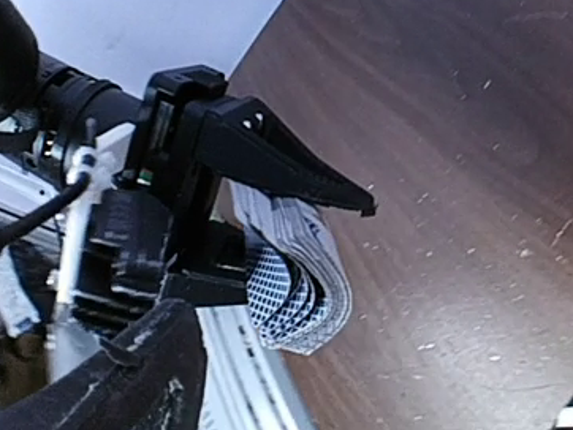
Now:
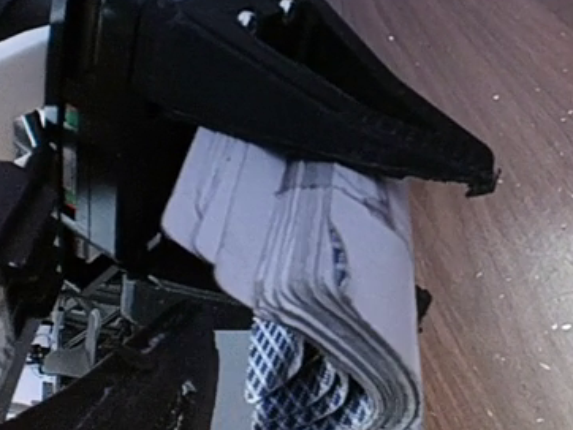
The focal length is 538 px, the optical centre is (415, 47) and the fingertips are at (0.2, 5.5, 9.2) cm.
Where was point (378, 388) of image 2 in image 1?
[331, 291]
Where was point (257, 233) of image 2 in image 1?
[269, 226]
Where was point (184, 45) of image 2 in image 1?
[226, 137]
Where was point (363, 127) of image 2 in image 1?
[309, 179]
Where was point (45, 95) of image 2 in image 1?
[125, 163]
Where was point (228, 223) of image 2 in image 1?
[259, 219]
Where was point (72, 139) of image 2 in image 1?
[141, 187]
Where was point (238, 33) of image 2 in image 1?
[250, 135]
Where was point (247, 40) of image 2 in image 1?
[255, 139]
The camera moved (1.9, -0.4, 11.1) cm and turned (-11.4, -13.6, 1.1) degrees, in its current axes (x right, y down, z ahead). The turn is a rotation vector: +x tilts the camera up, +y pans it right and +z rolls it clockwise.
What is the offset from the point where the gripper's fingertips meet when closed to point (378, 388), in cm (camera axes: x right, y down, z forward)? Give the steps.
Same point in image 1: (331, 291)
Lens distortion: significant, but it mostly cancels in the depth
With the camera's turn undone = (331, 291) rotated by (11.4, 13.6, -1.1) degrees = (465, 170)
Disparity in y = 170 - 388 = -218 px
Pixels from centre = 170 - 47 = 123 px
Depth = (focal length * move down - pixels from centre * move ahead) / disparity = (538 * (-0.4) - 123 * 11.1) / (-218) = (-215.2 - 1365.3) / (-218) = -1580.5 / (-218) = 7.2 cm
Right of the camera: about -0.6 cm
Down from the camera: about 5.3 cm
Offset = (right, down, depth) - fingertips = (-0.6, 5.3, 7.2) - (0.2, 5.5, 9.2) = (-0.8, -0.2, -2.0) cm
Would the fingertips close on that exact spot? yes
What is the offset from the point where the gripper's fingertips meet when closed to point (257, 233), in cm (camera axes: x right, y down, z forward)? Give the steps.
Same point in image 1: (269, 226)
Lens distortion: significant, but it mostly cancels in the depth
With the camera's turn undone = (269, 226) rotated by (11.4, 13.6, -1.1) degrees = (406, 110)
Disparity in x = 406 - 257 = 149 px
Pixels from centre = 406 - 415 = -9 px
Depth = (focal length * move right - pixels from centre * move ahead) / disparity = (538 * 1.9 - (-9) * 11.1) / 149 = (1022.2 - (-99.9)) / 149 = 1122.1 / 149 = 7.5 cm
Right of the camera: about -2.4 cm
Down from the camera: about 2.8 cm
Offset = (right, down, depth) - fingertips = (-2.4, 2.8, 7.5) - (0.2, 5.5, 9.2) = (-2.6, -2.7, -1.7) cm
Would the fingertips close on that exact spot? no
